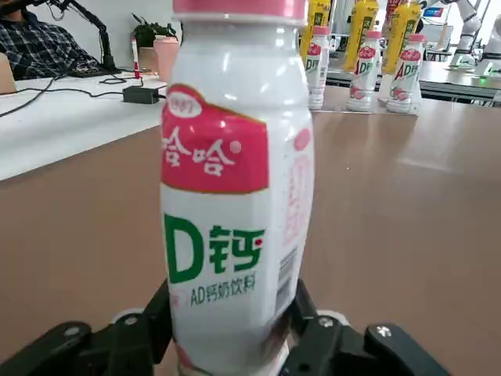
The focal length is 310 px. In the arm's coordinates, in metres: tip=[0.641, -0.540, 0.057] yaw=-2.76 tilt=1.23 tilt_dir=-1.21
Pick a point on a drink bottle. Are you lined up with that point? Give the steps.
Drink bottle: at (236, 197)
Going straight down, the gripper lands at: (233, 361)
Offset right in the picture ≈ 0.001 m
Offset up in the picture ≈ -0.044 m (measured in the arm's xy plane; from this camera angle, the point appears above the landing spot)
Picture right, in the arm's axes = (cos(yaw), sin(yaw)) = (cos(-2.76), sin(-2.76)) = (-0.928, -0.372)
Picture up, in the arm's axes = (-sin(yaw), cos(yaw)) = (0.372, -0.928)
Move = offset right * picture right + offset up * picture up = 0.001 * (-0.928, -0.372) + (-0.044) * (0.372, -0.928) = (-0.017, 0.040) m
Target = tip + move = (0.641, -0.540) + (-0.017, 0.040) = (0.624, -0.500) m
Length of the move = sqrt((-0.017)^2 + 0.040^2) = 0.043 m
Lined up (within 0.02 m)? 0.043 >= 0.02, so no
